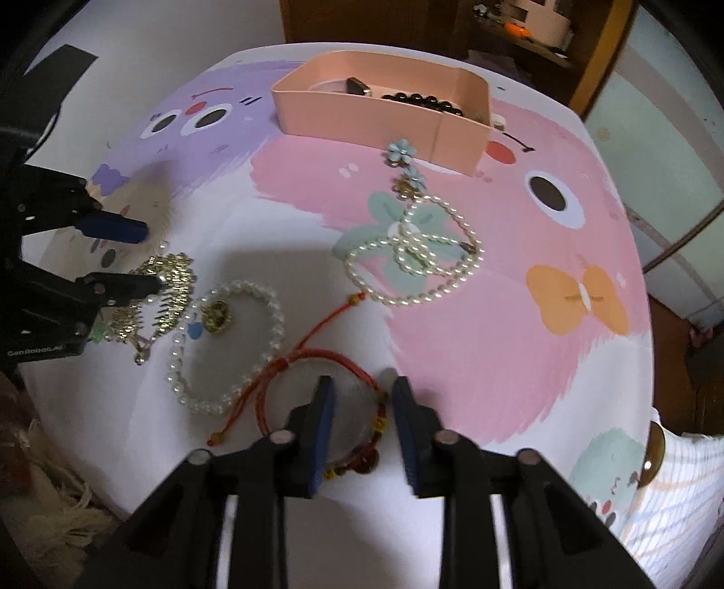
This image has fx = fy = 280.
Which is closer to where the photo was taken from, the spot at (325, 334) or the spot at (520, 189)?
Answer: the spot at (325, 334)
Distance of the spot at (543, 196) from the lens?
Answer: approximately 18.7 cm
Q: distance between the spot at (178, 221) and the spot at (369, 521)?
Answer: approximately 23.1 cm
From the camera, how far is the spot at (369, 521)?
Answer: approximately 10.6 cm
In three-dimensional space, how far apart are the spot at (320, 410) and the spot at (520, 189)?
Answer: approximately 22.2 cm
